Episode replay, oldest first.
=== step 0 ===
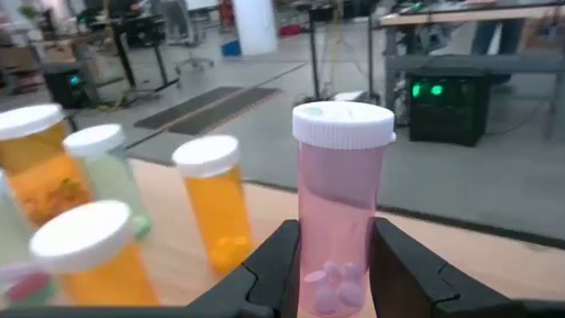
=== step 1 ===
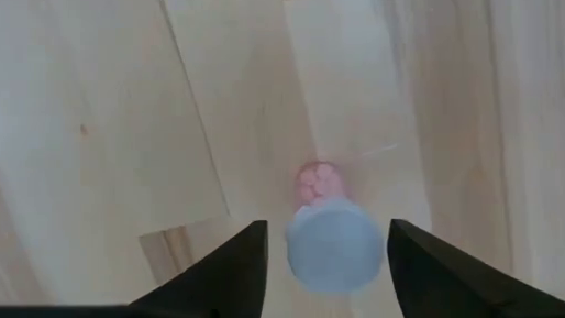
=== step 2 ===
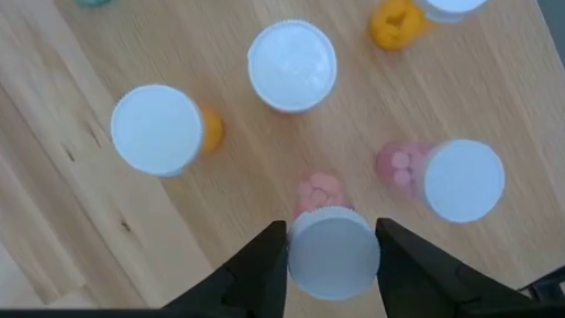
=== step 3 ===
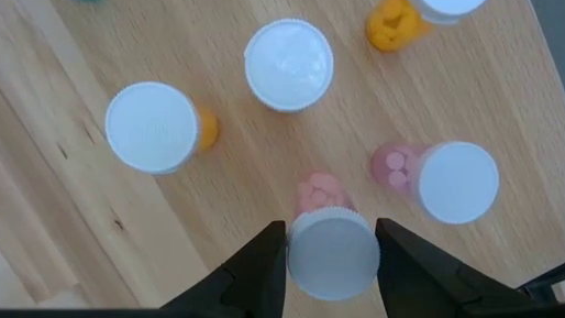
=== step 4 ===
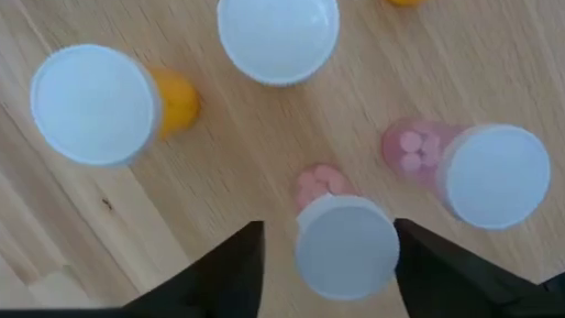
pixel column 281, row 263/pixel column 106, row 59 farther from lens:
pixel column 281, row 263
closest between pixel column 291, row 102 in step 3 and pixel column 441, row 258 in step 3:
pixel column 441, row 258 in step 3
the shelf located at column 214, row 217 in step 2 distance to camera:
0.17 metres
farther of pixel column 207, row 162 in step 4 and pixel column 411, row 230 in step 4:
pixel column 207, row 162 in step 4
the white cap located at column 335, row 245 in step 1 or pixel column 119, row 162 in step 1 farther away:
pixel column 119, row 162 in step 1
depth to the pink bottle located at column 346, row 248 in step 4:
0.09 metres
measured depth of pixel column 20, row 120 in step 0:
0.21 metres
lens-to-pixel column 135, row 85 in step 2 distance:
0.16 metres
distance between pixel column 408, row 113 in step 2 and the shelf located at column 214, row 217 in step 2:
0.10 metres
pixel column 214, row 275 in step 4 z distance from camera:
0.07 metres
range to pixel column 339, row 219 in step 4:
0.09 metres
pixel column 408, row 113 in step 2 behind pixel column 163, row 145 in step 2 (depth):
0.06 metres
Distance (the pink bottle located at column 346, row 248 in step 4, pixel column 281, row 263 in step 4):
0.07 metres
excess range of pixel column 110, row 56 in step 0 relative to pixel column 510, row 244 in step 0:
4.84 metres
